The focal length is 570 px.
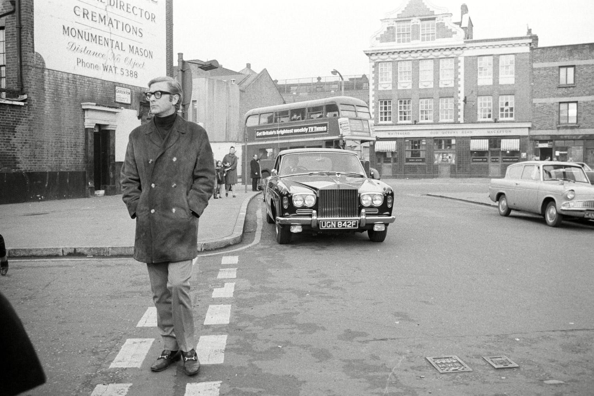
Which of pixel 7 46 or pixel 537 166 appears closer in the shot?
pixel 537 166

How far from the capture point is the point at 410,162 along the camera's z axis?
155 feet

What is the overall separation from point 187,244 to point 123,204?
13.3m

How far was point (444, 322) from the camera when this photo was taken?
504 centimetres

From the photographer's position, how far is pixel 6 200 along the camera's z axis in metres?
16.5

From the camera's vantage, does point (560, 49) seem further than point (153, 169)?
Yes

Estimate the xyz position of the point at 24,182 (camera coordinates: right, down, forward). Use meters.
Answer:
(-8.22, -0.47, 17.19)

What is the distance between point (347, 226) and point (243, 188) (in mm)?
20847

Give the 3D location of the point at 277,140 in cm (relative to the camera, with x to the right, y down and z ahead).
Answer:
(-95, -284, 2806)

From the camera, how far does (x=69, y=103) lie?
18.9m

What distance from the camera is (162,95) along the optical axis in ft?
13.0

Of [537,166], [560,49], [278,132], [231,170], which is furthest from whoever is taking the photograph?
[560,49]

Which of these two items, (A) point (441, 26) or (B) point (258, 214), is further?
(A) point (441, 26)

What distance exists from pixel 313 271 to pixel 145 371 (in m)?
3.76

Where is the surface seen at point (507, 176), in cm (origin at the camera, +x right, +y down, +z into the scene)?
(565, -59, 1527)

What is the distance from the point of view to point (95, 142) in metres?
20.8

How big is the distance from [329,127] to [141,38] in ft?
28.1

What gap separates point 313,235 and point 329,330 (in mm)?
6227

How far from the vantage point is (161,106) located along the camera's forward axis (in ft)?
13.1

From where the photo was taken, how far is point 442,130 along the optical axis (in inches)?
1825

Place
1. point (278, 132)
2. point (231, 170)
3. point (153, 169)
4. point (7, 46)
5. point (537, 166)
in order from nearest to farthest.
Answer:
point (153, 169), point (537, 166), point (7, 46), point (231, 170), point (278, 132)

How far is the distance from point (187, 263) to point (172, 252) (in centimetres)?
16

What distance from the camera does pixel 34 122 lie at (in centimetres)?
1761
